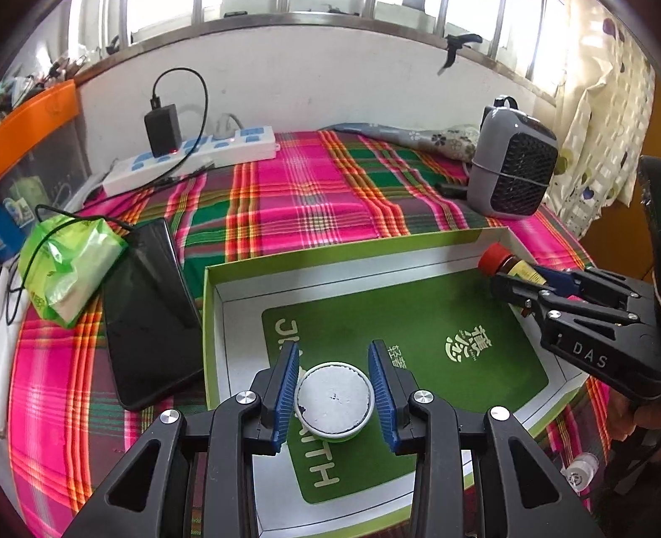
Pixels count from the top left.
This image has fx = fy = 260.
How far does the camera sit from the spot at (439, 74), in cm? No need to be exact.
35 cm

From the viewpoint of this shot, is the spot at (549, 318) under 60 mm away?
no

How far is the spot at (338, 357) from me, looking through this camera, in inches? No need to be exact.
6 in

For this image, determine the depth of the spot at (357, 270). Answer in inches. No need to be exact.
7 in

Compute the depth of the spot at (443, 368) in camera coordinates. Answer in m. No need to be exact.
0.14 m

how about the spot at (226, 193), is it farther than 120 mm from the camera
yes

